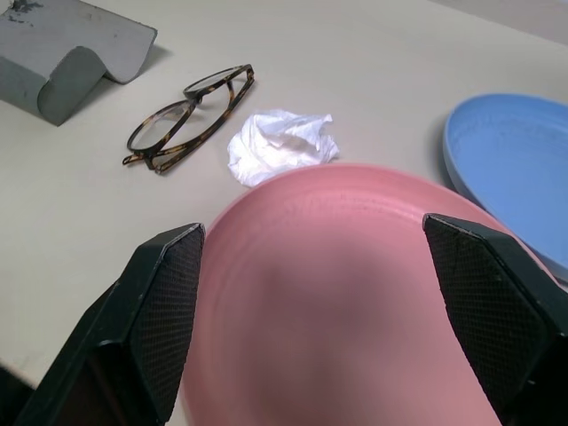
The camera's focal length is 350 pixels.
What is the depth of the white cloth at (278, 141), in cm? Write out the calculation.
Actual span ≈ 6.6 cm
Opposite edges: (230, 157), (323, 127)
Span in the image = √((323 - 230)² + (157 - 127)²) = 98 px
Distance from the camera = focal length · actual span / span in the image = 350 · 6.6 / 98 = 23.6 cm
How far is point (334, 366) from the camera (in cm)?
16.7
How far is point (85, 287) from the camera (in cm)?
17.5
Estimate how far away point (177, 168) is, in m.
0.235
